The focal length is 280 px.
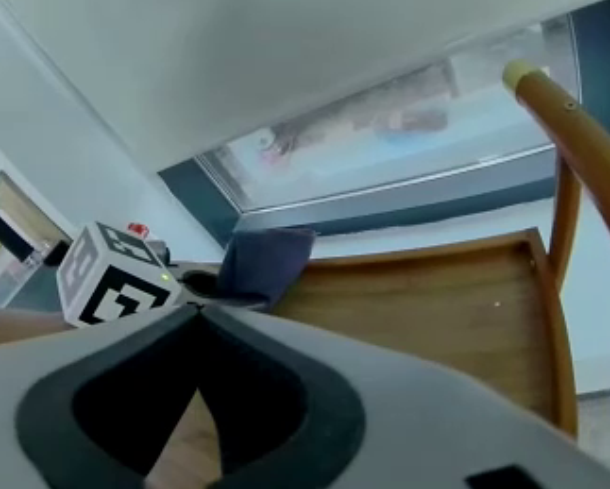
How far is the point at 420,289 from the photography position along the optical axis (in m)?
0.28

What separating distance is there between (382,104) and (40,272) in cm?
91.4

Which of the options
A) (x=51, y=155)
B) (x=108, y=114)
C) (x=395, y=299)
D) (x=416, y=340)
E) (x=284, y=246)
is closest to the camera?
(x=416, y=340)

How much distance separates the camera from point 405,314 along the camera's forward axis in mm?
267

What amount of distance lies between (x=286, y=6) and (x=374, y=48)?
116mm

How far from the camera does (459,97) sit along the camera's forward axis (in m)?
0.60

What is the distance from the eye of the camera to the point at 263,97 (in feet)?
1.22

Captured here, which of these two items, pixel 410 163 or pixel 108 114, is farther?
pixel 410 163

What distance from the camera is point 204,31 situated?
298 mm

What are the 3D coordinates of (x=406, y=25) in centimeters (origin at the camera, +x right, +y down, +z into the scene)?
(13.0, -22.6, 26.5)

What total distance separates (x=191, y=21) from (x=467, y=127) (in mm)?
612

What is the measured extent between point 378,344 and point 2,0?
89.7 cm

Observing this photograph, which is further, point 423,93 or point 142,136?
point 423,93

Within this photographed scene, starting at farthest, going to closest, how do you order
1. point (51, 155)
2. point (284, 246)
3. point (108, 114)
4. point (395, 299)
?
point (108, 114)
point (51, 155)
point (284, 246)
point (395, 299)

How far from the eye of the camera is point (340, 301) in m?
0.30

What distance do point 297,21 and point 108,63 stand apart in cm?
36.0

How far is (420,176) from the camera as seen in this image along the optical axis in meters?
0.65

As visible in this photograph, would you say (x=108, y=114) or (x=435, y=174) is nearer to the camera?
(x=108, y=114)

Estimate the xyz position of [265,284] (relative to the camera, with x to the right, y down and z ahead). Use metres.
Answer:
(-0.040, 0.043, 0.309)

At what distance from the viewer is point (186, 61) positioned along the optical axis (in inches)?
13.37

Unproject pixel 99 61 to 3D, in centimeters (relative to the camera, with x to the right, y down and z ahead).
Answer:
(-36.3, -32.9, 35.3)

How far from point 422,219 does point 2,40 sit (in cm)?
99.2

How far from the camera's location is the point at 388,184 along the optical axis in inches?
26.88
